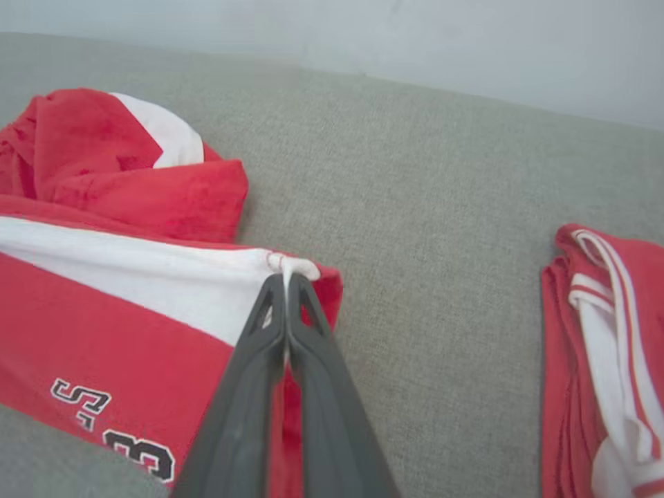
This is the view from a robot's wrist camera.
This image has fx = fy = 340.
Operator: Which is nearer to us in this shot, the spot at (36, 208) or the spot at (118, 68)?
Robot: the spot at (36, 208)
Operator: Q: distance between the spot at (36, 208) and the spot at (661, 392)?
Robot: 0.300 metres
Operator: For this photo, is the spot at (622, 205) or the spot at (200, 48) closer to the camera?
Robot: the spot at (622, 205)
